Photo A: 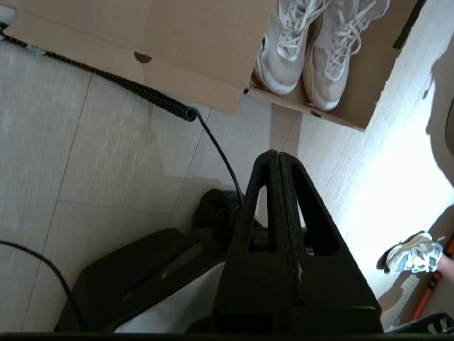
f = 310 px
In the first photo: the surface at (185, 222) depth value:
0.681 metres
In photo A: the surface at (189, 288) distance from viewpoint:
0.410 metres
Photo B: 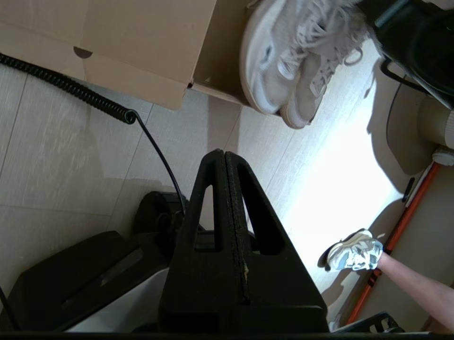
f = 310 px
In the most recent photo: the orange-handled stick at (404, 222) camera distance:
1.568 metres
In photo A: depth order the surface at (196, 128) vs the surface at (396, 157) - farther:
the surface at (396, 157)
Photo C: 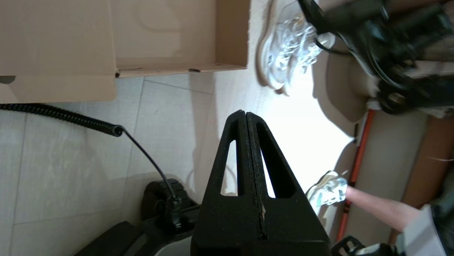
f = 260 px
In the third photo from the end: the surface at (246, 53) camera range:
0.452 metres
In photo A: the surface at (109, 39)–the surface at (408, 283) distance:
1.569 metres
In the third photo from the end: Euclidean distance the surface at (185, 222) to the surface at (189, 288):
0.277 metres
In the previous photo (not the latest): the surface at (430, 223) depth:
1.511 metres
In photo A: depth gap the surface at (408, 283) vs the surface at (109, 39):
0.935 metres
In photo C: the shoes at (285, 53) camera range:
0.799 metres
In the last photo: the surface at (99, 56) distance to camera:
0.441 metres
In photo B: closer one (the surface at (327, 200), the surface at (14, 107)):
the surface at (14, 107)
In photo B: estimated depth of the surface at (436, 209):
1.495 metres
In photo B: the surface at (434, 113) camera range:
1.189 metres
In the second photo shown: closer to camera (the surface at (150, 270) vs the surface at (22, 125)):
the surface at (150, 270)
